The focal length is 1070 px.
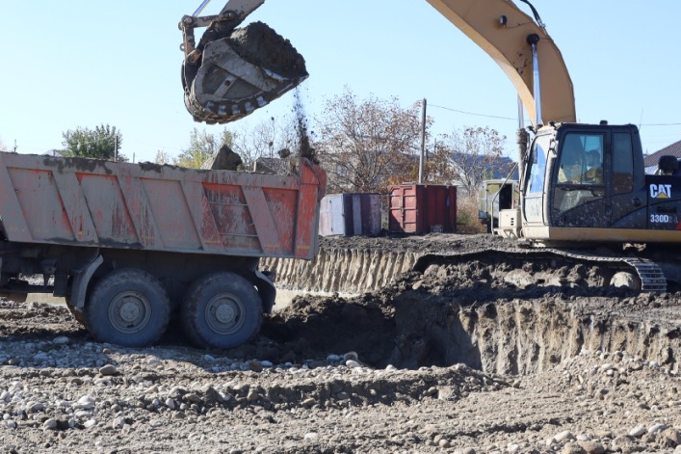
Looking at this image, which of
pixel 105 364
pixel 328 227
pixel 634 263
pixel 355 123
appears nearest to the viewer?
pixel 105 364

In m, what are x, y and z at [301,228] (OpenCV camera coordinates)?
(-0.50, 0.02, 13.56)

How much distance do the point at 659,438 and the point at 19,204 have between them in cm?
748

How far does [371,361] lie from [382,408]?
3.78 metres

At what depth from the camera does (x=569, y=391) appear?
33.9 feet

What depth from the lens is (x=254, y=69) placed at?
42.9 feet

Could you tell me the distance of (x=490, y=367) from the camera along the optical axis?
41.7ft

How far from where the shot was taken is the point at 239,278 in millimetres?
13423

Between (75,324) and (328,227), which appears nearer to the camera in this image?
(75,324)

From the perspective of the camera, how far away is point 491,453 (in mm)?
7812

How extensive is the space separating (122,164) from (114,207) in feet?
1.74

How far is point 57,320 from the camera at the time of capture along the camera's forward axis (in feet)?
49.3

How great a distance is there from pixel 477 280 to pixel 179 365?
5438mm

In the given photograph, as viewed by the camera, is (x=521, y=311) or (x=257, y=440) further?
(x=521, y=311)

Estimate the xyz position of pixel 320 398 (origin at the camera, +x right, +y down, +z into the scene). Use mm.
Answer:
(-185, 1512, 9610)

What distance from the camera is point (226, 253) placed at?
13204 mm

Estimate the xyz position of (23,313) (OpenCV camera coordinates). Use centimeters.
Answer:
(-471, 130, 1574)

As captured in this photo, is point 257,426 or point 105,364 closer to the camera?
point 257,426

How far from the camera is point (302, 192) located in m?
13.5

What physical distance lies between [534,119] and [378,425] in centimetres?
766

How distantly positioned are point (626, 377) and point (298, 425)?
11.1ft

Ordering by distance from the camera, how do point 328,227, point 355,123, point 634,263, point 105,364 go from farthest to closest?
point 355,123, point 328,227, point 634,263, point 105,364

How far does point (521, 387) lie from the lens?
10.6 metres
